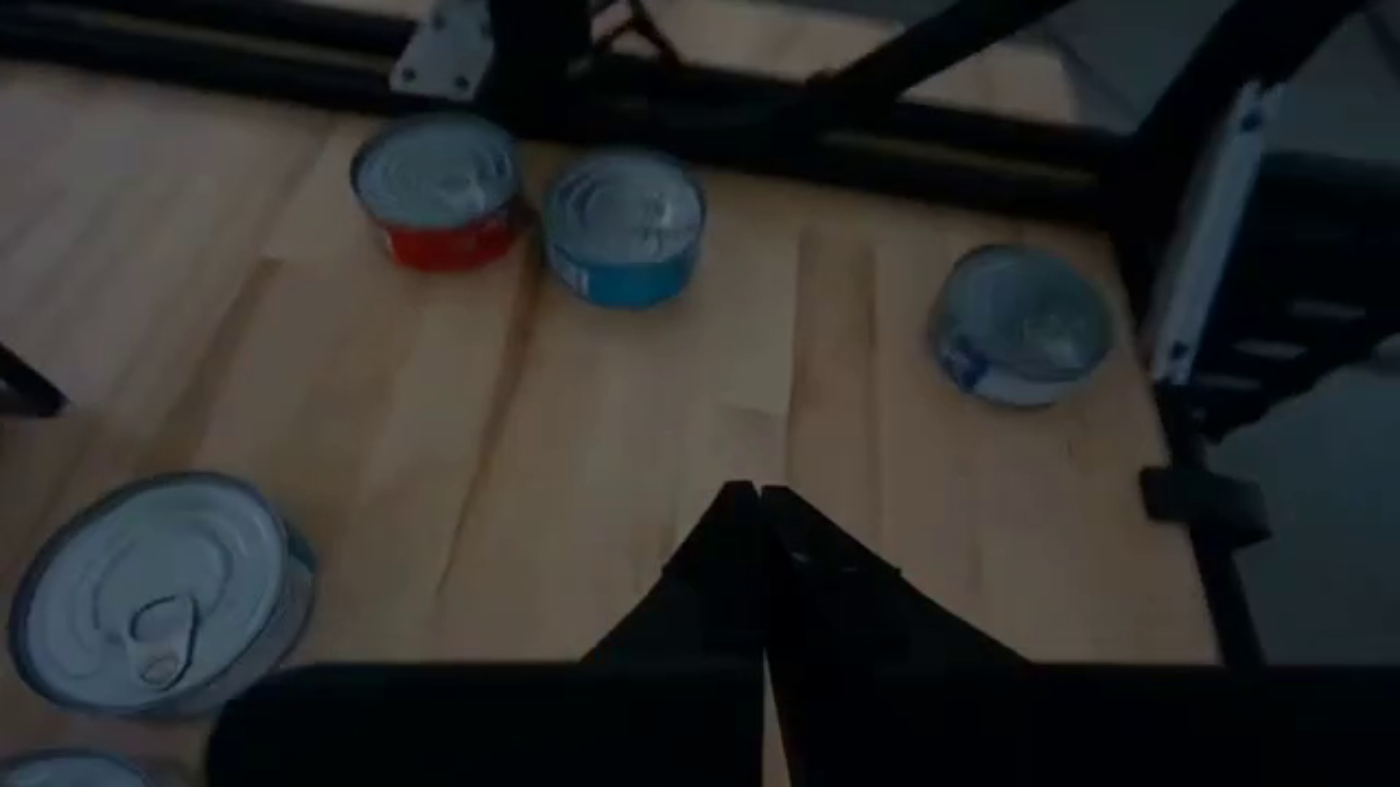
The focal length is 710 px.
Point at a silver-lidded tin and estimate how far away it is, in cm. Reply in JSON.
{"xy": [1018, 324], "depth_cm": 34.7}
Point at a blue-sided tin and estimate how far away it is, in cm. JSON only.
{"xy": [624, 200], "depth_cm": 35.9}
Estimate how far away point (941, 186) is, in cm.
42.1
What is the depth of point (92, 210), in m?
0.366
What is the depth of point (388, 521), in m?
0.297
